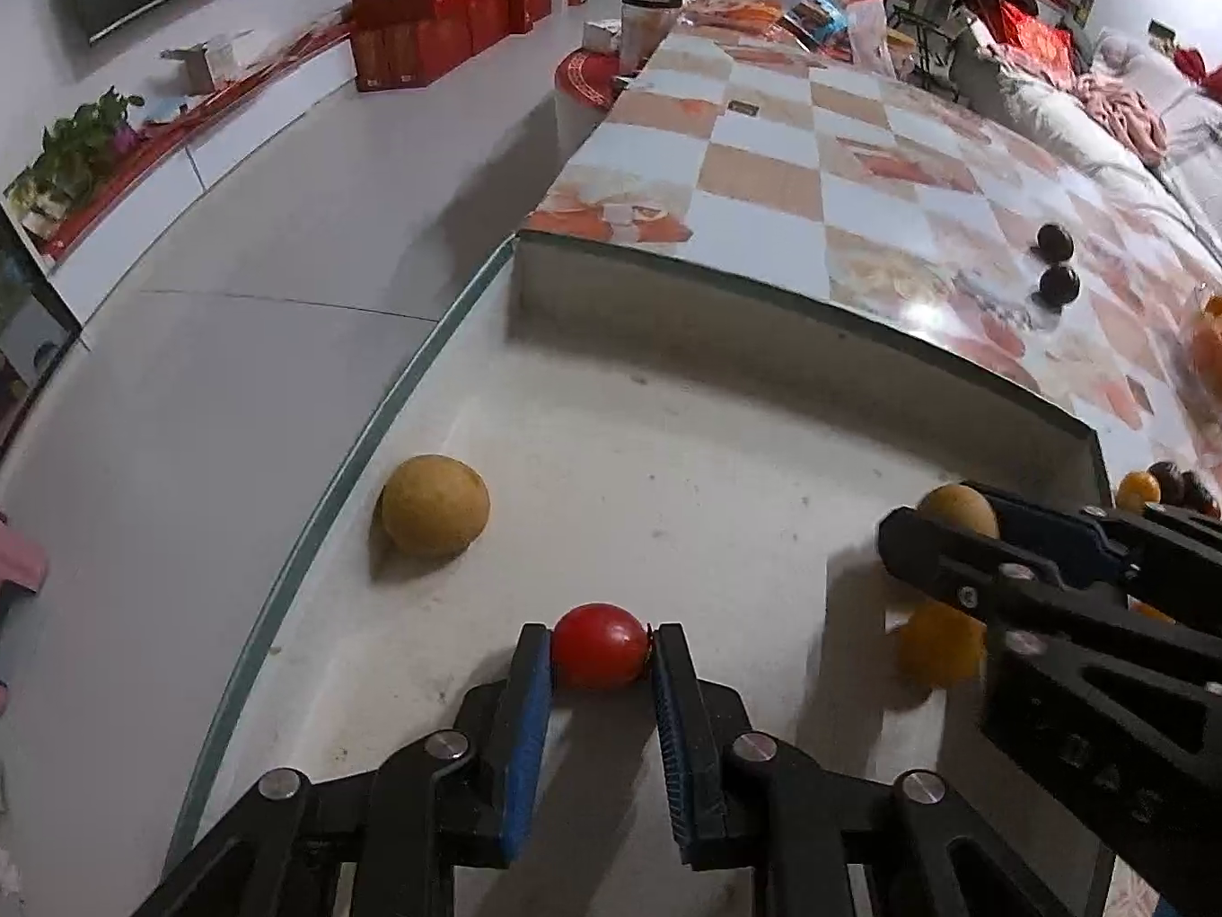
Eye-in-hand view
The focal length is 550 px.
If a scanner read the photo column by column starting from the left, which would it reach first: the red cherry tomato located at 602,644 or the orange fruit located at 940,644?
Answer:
The red cherry tomato.
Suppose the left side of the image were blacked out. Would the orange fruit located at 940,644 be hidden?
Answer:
No.
